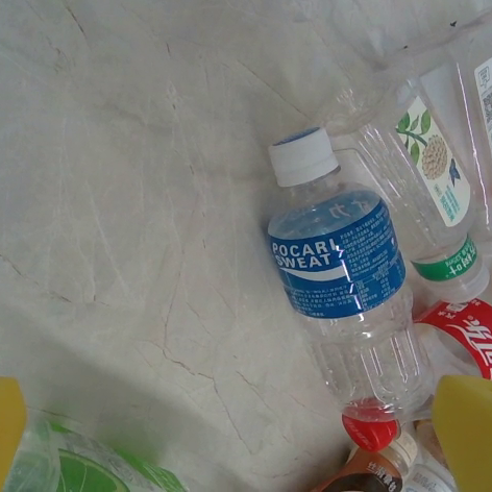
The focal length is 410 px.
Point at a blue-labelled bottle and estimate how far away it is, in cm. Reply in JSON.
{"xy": [333, 241], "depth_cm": 18.8}
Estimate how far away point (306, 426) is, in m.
0.268
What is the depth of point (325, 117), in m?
0.247
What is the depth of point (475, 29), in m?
0.239
